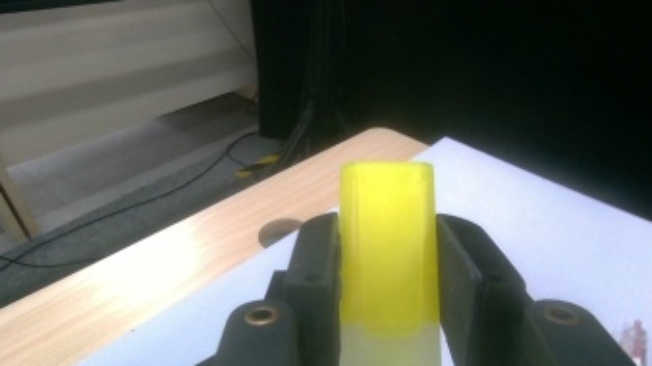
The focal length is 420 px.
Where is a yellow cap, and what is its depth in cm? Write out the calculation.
Position in the image: (388, 197)
Edge pixels: (386, 162), (390, 333)
Apparent size = √((390 - 386)² + (333 - 162)²) = 171 px
Physical size ≈ 3.6 cm
Depth = focal length × physical size / apparent size = 420 × 3.6 / 171 = 8.8 cm
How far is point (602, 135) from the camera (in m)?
0.78
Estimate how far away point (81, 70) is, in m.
1.21
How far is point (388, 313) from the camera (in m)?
0.09
